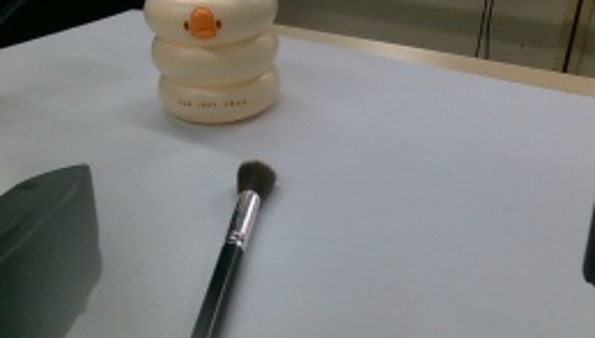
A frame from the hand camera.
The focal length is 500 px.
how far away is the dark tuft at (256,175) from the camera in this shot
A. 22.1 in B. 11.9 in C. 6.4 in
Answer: B. 11.9 in
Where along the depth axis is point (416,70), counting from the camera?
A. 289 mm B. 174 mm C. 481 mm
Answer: C. 481 mm
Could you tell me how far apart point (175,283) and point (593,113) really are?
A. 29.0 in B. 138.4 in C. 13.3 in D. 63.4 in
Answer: C. 13.3 in
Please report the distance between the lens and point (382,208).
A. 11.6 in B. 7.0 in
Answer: A. 11.6 in
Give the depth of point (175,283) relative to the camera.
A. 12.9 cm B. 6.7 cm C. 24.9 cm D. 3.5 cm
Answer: C. 24.9 cm
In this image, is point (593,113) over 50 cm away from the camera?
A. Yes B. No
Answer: B. No
